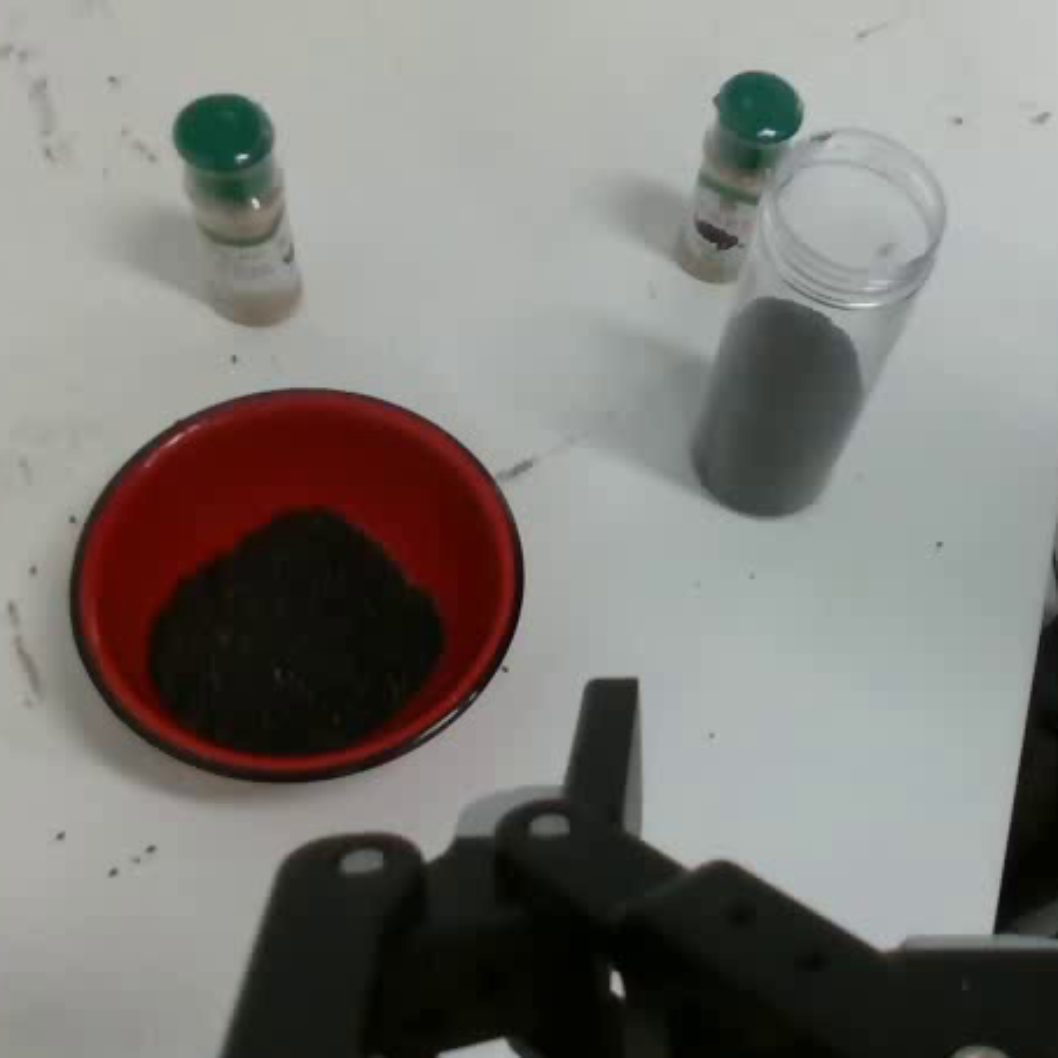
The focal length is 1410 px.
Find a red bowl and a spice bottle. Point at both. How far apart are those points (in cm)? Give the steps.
Red bowl: pixel (244, 461), depth ≈ 54.7 cm
Spice bottle: pixel (223, 129), depth ≈ 53.4 cm
Gap in the image plane ≈ 12.3 cm
Depth gap = 54.7 − 53.4 = 1.3 cm
Distance = √(gap in the image plane² + depth gap²) = √(12.3² + 1.3²) = 12.4 cm
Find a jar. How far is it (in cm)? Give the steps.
Location: (841, 258)
Opposite edges: (737, 301), (891, 348)
Apparent span = √((891 − 737)² + (348 − 301)²) = 161 px
Physical span ≈ 5.8 cm
Distance = focal length × physical span ÷ apparent span = 1410 × 5.8 ÷ 161 = 50.8 cm
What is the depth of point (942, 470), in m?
0.643
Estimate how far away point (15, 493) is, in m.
0.566
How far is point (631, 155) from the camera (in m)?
0.687
